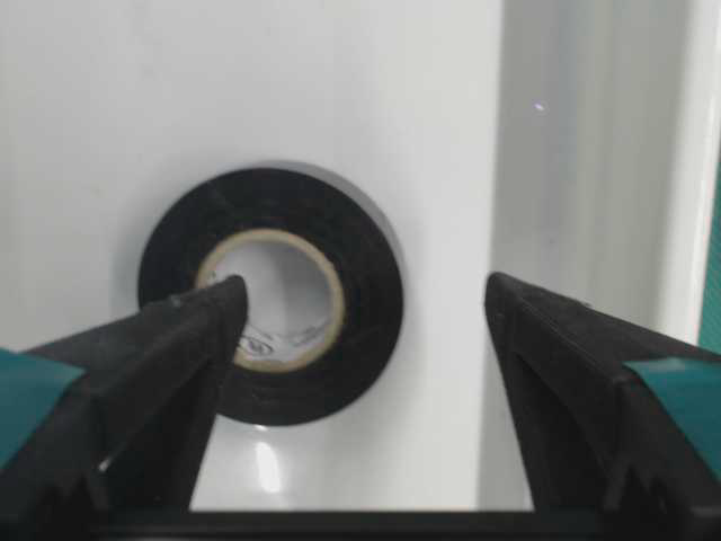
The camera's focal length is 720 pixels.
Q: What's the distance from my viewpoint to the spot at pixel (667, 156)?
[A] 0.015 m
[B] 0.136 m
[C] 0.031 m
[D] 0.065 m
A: B
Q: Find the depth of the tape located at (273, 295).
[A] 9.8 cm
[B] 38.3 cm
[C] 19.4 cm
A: C
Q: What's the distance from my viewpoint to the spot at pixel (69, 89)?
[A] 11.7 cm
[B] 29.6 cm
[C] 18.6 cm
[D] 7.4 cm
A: C
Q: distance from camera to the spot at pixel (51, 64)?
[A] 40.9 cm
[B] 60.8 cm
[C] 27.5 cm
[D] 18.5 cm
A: D
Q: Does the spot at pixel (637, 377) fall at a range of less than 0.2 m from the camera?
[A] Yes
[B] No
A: A
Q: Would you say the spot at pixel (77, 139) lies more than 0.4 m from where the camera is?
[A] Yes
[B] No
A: B
